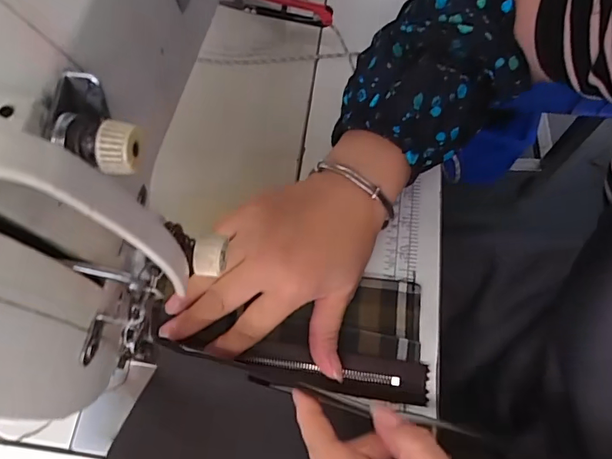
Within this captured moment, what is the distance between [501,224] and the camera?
1.119 meters

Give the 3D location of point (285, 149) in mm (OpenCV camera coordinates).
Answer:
(-19, -76, 440)

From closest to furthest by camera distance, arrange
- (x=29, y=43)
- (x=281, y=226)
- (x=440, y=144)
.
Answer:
1. (x=29, y=43)
2. (x=281, y=226)
3. (x=440, y=144)

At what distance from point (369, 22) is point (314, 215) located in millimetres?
331

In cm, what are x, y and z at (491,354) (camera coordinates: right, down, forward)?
(18.0, 12.1, 44.9)

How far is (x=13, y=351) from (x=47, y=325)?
0.013 meters

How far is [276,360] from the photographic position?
0.311 m

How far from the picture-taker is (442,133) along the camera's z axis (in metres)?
0.314

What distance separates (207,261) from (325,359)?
0.424 feet

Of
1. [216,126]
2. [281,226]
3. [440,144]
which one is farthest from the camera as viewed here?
[216,126]

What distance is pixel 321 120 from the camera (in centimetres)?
42.7

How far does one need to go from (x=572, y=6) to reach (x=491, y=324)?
29.2 cm

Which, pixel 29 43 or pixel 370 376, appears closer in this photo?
pixel 29 43

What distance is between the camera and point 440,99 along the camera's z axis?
12.11 inches

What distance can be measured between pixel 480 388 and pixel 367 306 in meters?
0.197

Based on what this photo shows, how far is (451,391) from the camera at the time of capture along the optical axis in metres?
0.447

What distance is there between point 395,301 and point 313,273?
2.99 inches

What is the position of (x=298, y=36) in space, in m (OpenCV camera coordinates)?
(-0.007, -0.176, 0.418)

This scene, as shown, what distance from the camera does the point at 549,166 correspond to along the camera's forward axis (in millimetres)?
1045

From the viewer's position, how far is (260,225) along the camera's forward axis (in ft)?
0.946

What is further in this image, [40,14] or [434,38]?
[434,38]

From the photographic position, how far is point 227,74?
0.413 m

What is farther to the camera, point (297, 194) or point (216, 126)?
point (216, 126)
